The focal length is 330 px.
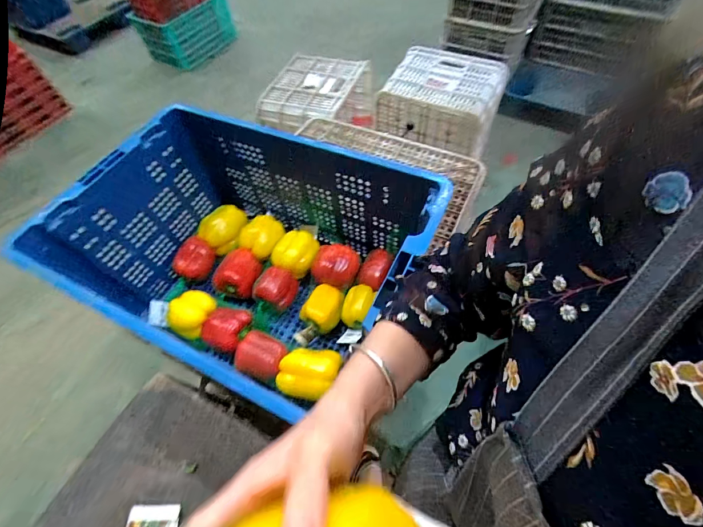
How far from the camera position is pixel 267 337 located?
2.173 ft

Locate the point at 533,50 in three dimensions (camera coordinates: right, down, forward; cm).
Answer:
(86.4, -101.7, 156.0)

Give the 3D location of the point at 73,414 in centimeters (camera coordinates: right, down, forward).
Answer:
(-108.9, 59.0, 131.9)

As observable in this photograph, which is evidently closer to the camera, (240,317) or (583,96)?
(240,317)

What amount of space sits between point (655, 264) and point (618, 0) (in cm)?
226.9

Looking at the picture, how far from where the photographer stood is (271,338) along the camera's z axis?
26.11 inches

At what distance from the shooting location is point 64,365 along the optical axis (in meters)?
1.388

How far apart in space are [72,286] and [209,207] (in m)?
0.407

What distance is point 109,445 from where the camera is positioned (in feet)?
1.471

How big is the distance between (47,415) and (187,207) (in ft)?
3.957

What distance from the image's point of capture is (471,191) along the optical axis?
2.919ft

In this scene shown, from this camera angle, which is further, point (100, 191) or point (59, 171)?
point (59, 171)

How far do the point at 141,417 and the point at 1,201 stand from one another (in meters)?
2.175

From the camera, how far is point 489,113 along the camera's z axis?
120.0cm

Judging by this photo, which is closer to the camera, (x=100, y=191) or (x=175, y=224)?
(x=100, y=191)

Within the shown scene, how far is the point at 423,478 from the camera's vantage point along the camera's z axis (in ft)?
1.257

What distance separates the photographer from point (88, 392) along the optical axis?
4.427ft

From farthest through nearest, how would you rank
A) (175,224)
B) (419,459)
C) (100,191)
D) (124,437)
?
1. (175,224)
2. (100,191)
3. (124,437)
4. (419,459)

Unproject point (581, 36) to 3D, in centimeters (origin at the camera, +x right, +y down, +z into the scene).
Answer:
(119.5, -118.1, 169.9)

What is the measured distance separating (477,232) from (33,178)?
2.517 meters

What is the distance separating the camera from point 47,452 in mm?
1252

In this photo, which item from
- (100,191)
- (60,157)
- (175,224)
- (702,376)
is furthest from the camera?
(60,157)

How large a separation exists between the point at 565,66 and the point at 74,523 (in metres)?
2.481
